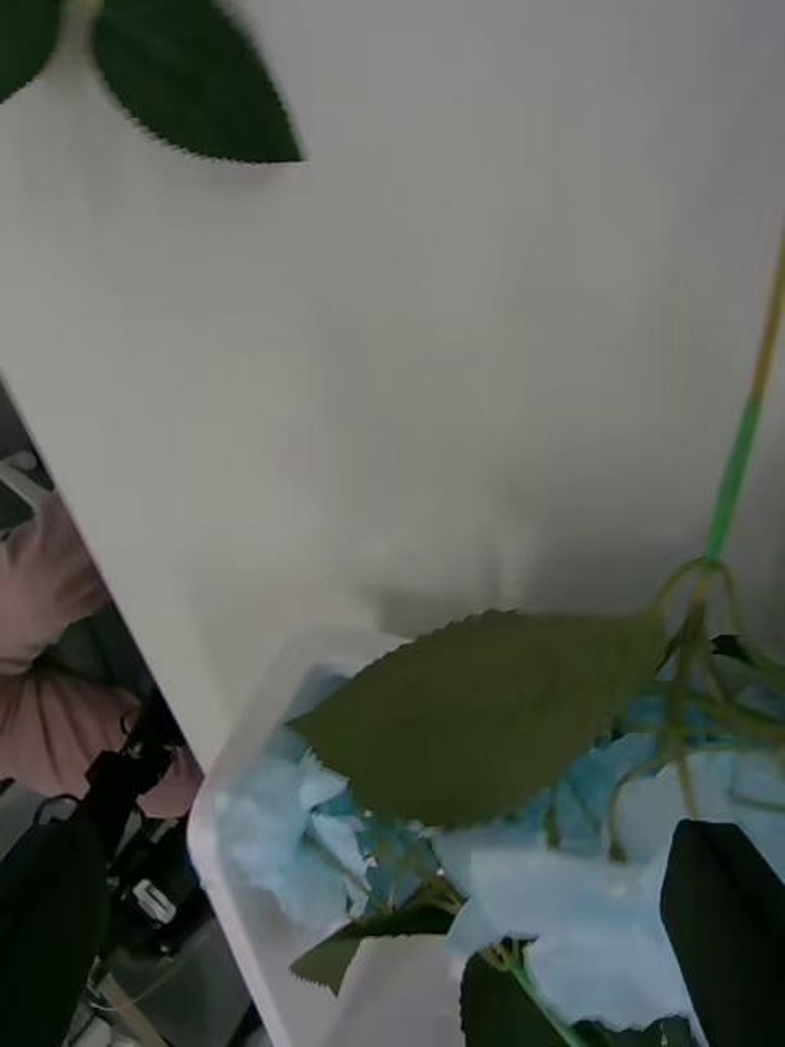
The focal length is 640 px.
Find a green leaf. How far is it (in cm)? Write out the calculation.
Location: (183, 74)
Endpoints: (107, 81), (272, 81)
Span in pixels = 272 - 107 = 165 px
Actual span ~ 5.5 cm
Depth = focal length * actual span / span in pixels = 640 * 5.5 / 165 = 21.3 cm
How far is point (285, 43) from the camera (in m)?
0.20
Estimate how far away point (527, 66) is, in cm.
17.5
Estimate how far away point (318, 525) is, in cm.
30.1
